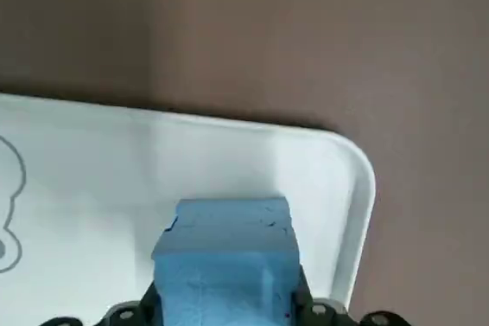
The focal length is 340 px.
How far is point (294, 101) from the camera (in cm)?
16.7
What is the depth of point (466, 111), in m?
0.171
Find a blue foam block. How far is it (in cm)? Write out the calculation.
Location: (228, 252)
Edges: (155, 285), (299, 282)
Apparent span = √((299 - 155)² + (285 - 282)²) = 144 px
Physical span ≈ 5.5 cm
Depth = focal length × physical span / apparent span = 340 × 5.5 / 144 = 13.0 cm
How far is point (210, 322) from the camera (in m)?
0.131
